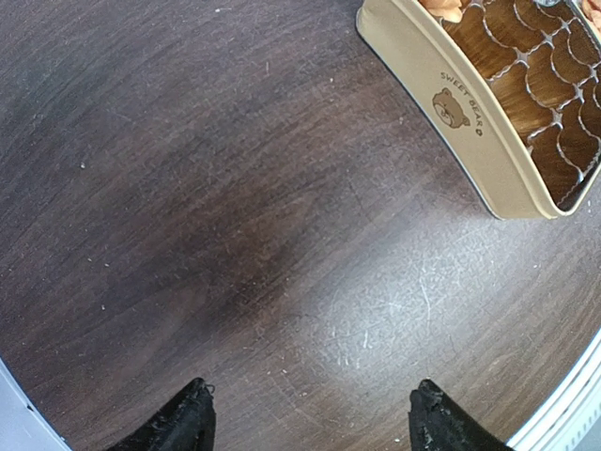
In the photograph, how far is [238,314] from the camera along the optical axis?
0.17 m

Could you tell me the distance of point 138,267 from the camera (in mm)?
161

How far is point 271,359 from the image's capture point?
173mm

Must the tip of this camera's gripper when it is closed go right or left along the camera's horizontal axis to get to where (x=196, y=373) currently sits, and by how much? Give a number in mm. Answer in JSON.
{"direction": "left", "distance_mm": 67}

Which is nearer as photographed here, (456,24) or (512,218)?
(456,24)

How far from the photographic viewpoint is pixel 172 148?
16.4 cm

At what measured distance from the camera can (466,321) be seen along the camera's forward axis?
0.629 feet

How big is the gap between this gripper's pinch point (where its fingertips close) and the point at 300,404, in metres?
0.10

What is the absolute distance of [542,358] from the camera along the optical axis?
0.674 feet

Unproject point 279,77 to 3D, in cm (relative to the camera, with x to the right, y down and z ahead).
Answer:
(-1.7, -9.4, 17.2)

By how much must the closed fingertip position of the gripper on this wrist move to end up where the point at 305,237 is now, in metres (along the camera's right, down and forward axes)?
(-0.003, -0.052, 0.082)

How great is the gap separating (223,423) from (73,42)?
275 mm

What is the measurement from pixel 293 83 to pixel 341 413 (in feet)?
0.68

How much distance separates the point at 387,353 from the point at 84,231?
19.9 cm

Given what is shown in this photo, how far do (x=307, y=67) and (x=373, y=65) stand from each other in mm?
43

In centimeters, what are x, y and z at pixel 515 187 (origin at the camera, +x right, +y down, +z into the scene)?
(11.9, -2.7, 15.4)

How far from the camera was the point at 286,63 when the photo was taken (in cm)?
17.2

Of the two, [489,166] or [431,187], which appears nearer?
[489,166]

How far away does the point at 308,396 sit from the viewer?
0.18m

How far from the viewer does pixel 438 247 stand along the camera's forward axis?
0.19 metres

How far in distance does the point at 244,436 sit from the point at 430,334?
137 mm

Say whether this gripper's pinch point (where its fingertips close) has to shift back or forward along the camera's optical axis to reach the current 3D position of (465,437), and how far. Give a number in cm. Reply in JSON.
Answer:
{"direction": "back", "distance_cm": 3.5}

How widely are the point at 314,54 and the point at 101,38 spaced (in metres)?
0.15

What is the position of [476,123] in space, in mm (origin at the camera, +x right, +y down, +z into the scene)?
(93, -62, 151)
